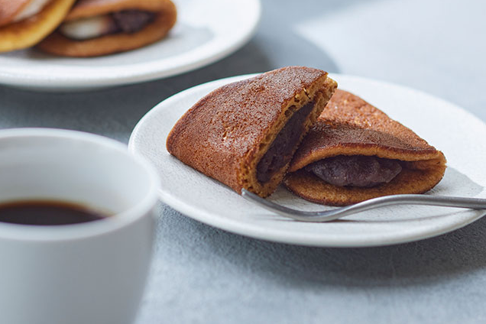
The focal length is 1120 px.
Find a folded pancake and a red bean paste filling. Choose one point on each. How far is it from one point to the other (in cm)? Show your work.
Folded pancake: at (251, 127), depth ≈ 51.4 cm
Red bean paste filling: at (355, 170), depth ≈ 51.0 cm
Difference in the image plane ≈ 5.1 cm
Depth difference = 51.4 - 51.0 = 0.4 cm
Distance = √(difference in the image plane² + depth difference²) = √(5.1² + 0.4²) = 5.1 cm
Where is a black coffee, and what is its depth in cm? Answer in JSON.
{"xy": [39, 213], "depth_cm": 42.1}
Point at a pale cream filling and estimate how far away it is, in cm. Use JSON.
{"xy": [88, 27], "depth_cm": 67.2}
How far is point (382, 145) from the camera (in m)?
0.513
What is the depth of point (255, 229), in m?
0.465
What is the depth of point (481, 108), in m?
0.665
